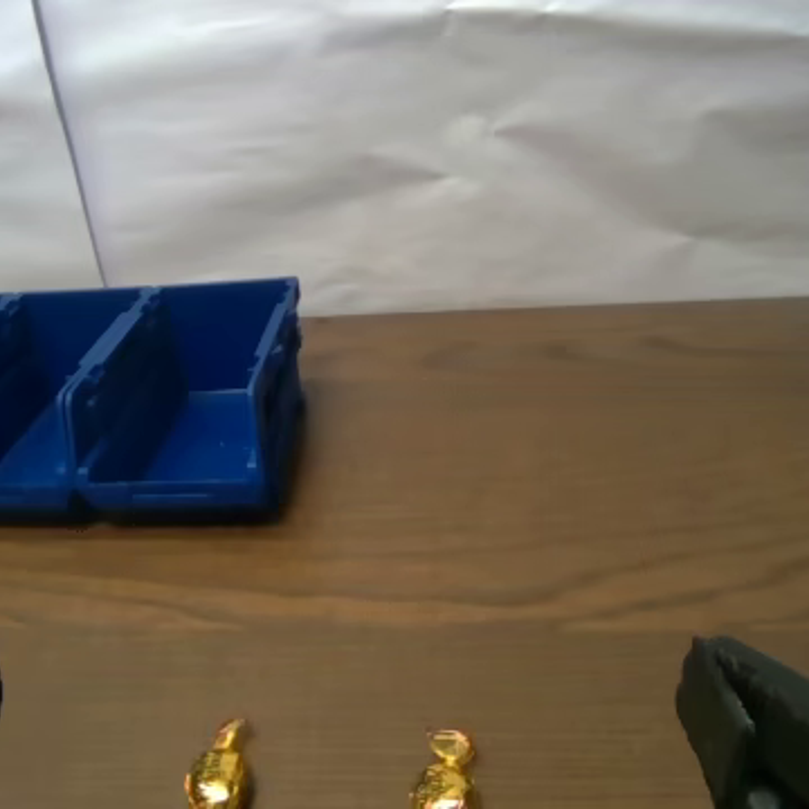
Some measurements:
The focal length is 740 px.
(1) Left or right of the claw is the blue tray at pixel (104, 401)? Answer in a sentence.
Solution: Measured against the claw, the blue tray at pixel (104, 401) lies left.
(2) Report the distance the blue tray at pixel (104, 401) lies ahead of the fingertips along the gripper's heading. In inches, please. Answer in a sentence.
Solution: The approach depth from the fingertips to the blue tray at pixel (104, 401) is about 10.9 in.
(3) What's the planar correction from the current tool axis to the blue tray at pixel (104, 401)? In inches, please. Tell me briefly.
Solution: Shift 5.3 in to the left and 4.3 in down.
